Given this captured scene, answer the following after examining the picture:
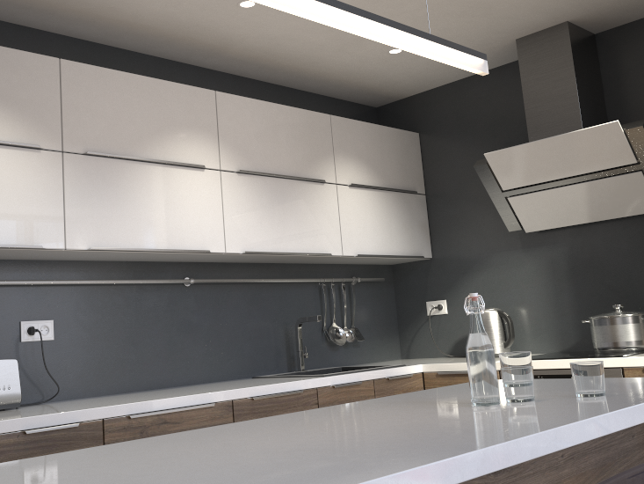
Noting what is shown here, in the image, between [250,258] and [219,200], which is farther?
[250,258]

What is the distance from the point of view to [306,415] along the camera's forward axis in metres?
1.96

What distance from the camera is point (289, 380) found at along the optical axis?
3557 mm

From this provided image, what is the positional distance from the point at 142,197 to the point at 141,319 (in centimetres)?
62

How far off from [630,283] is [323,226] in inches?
62.0

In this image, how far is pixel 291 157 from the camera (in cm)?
405

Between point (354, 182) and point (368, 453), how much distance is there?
318 centimetres

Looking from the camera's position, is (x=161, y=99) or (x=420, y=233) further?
(x=420, y=233)

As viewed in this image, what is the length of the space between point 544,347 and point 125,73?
8.64 feet

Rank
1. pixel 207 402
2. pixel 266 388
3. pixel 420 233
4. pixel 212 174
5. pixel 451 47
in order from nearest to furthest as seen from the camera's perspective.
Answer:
pixel 451 47, pixel 207 402, pixel 266 388, pixel 212 174, pixel 420 233

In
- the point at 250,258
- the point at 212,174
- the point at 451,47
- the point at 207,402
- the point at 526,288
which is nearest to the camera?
the point at 451,47

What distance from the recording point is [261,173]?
3.86 meters

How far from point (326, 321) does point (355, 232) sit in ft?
1.87

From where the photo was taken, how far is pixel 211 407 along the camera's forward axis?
10.2ft

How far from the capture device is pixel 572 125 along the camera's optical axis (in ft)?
12.8

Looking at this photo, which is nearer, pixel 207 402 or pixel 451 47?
pixel 451 47

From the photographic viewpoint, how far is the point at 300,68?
14.0 feet

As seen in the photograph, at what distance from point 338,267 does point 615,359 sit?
1.73m

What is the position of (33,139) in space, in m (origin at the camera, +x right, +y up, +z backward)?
(-1.13, 0.40, -3.00)

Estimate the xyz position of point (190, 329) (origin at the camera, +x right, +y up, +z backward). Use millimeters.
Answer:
(-649, -430, -3826)

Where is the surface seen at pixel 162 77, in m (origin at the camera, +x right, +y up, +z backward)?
(-0.81, 0.84, -3.91)

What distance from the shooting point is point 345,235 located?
14.1 ft

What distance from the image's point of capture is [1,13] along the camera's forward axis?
3238 mm
